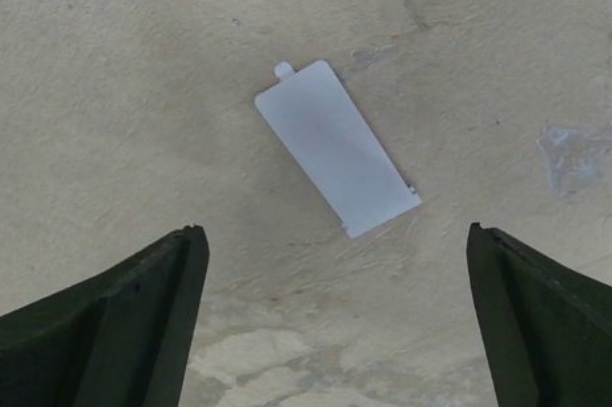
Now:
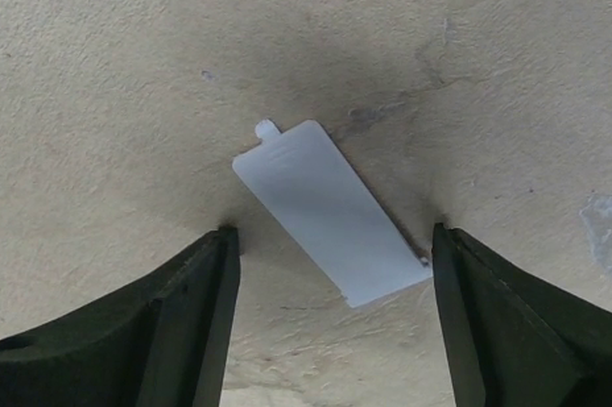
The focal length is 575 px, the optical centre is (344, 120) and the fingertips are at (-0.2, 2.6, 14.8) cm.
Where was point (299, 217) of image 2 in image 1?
[310, 151]
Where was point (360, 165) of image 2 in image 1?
[360, 101]
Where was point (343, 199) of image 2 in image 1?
[347, 133]
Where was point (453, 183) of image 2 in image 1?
[434, 117]
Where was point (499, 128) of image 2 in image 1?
[470, 66]
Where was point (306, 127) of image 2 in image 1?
[317, 66]
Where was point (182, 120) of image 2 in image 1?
[213, 63]
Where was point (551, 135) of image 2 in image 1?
[512, 71]
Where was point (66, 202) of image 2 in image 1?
[105, 144]
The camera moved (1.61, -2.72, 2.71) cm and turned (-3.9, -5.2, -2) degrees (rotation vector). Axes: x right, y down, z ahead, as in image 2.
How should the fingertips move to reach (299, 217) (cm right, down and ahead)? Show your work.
Match in image 1: (310, 151)
Lens distortion: small
Corrected for the turn = (310, 151) rotated by (3.9, 5.2, 2) degrees = (362, 112)
Disparity in y = 112 − 217 = -105 px
Pixels from centre = 112 − 120 = -8 px
Depth = (focal length × move down − pixels from centre × move ahead) / disparity = (575 × (-2.72) − (-8) × 2.71) / (-105) = (-1564 − (-21.68)) / (-105) = -1542.32 / (-105) = 14.7 cm
Right of the camera = (x − centre x) × depth / focal length = (299 − 344) × 14.7 / 575 = -1.2 cm
Down from the camera = (y − centre y) × depth / focal length = (217 − 120) × 14.7 / 575 = 2.5 cm
Offset = (right, down, depth) − fingertips = (-1.2, 2.5, 14.7) − (-0.2, 2.6, 14.8) = (-1.0, -0.1, -0.1) cm
If I closed now, would that point be between the fingertips? yes
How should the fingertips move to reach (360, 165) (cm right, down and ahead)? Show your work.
Match in image 1: (360, 101)
Lens distortion: small
Corrected for the turn = (360, 101) rotated by (3.9, 5.2, 2) degrees = (414, 63)
Disparity in y = 63 − 165 = -102 px
Pixels from centre = 63 − 120 = -57 px
Depth = (focal length × move down − pixels from centre × move ahead) / disparity = (575 × (-2.72) − (-57) × 2.71) / (-102) = (-1564 − (-154.47)) / (-102) = -1409.53 / (-102) = 13.8 cm
Right of the camera = (x − centre x) × depth / focal length = (360 − 344) × 13.8 / 575 = 0.4 cm
Down from the camera = (y − centre y) × depth / focal length = (165 − 120) × 13.8 / 575 = 1.1 cm
Offset = (right, down, depth) − fingertips = (0.4, 1.1, 13.8) − (-0.2, 2.6, 14.8) = (0.6, -1.5, -1.0) cm
If I closed now, would that point be between the fingertips? maybe
